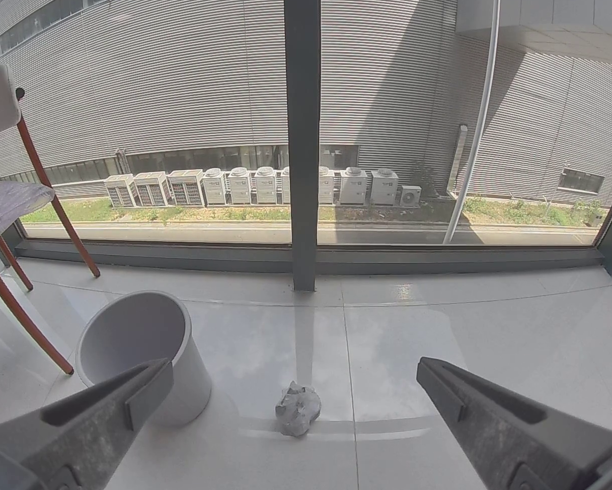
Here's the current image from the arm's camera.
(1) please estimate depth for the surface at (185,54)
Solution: about 55.4 cm
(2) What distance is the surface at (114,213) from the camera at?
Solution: about 87.2 cm
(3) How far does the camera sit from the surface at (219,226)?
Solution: about 87.7 cm
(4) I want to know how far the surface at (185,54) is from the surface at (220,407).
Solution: about 88.0 cm
